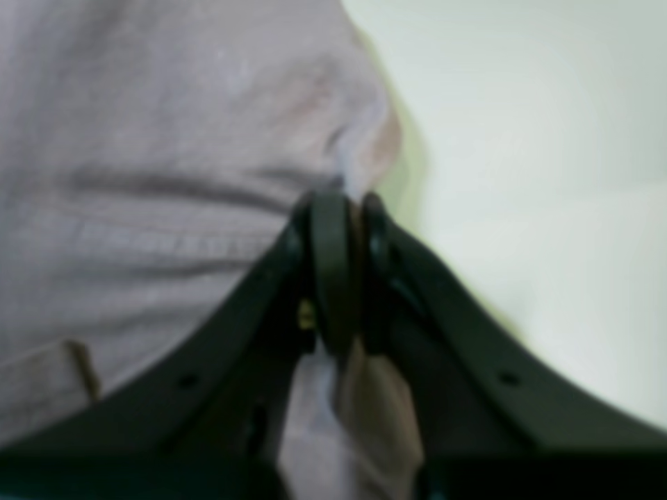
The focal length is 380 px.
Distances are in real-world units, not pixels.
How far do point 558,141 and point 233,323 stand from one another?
0.337ft

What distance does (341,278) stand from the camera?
9.4cm

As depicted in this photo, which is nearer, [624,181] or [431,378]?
[431,378]

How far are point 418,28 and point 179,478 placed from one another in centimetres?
12.4

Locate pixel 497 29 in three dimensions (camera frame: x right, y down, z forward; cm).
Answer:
(4.9, -6.6, 11.1)

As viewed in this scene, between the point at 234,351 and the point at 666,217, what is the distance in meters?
0.12

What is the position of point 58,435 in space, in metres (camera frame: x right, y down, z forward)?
(-0.035, 0.023, 0.049)

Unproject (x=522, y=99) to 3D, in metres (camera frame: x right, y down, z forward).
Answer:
(0.056, -0.044, 0.110)

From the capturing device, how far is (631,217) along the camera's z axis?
106 millimetres

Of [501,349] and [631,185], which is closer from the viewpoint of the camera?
[501,349]

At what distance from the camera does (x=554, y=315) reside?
4.19 inches

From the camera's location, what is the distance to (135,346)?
5.10 inches

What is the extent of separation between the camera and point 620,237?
0.11 meters

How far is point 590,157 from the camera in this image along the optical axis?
10.7 cm

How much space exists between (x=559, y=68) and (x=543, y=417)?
0.10 m

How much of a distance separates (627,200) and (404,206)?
0.212 feet

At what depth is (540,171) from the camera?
10.8 centimetres

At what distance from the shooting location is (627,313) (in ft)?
0.34

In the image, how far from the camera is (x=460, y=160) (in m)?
0.11

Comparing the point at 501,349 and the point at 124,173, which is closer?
the point at 501,349

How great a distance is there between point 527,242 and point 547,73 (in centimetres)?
5.1
